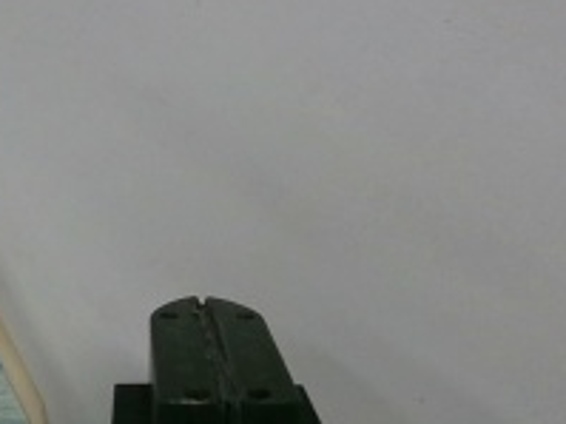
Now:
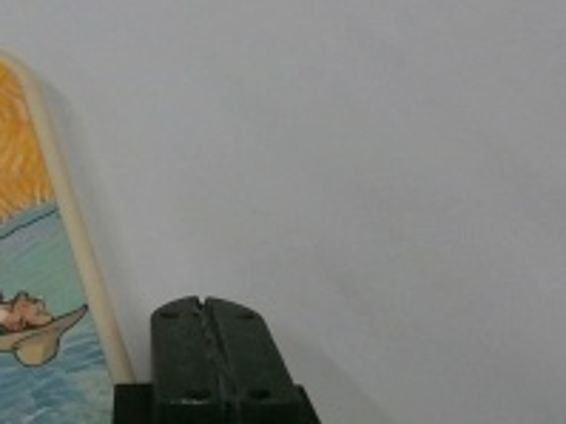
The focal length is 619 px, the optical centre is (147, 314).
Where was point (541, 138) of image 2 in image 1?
[291, 154]
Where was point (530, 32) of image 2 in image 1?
[281, 61]
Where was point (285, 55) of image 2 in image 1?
[53, 105]
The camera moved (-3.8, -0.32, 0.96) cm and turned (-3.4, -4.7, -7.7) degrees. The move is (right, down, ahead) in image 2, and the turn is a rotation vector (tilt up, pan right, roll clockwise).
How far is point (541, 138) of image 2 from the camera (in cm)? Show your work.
Same point in image 1: (291, 154)
Lens distortion: small
Corrected for the turn = (291, 154) rotated by (3.4, 4.7, 7.7) degrees = (372, 135)
Parallax in x = 372 − 541 = -169 px
Pixels from centre = 372 − 147 = 225 px
Depth = (focal length × move right − pixels from centre × move ahead) ÷ parallax = (619 × (-3.8) − 225 × 0.96) ÷ (-169) = (-2352.2 − 216) ÷ (-169) = -2568.2 ÷ (-169) = 15.2 cm
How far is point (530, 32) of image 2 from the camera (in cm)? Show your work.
Same point in image 1: (281, 61)
Lens distortion: small
Corrected for the turn = (281, 61) rotated by (3.4, 4.7, 7.7) degrees = (377, 35)
Parallax in x = 377 − 530 = -153 px
Pixels from centre = 377 − 147 = 230 px
Depth = (focal length × move right − pixels from centre × move ahead) ÷ parallax = (619 × (-3.8) − 230 × 0.96) ÷ (-153) = (-2352.2 − 220.8) ÷ (-153) = -2573 ÷ (-153) = 16.8 cm
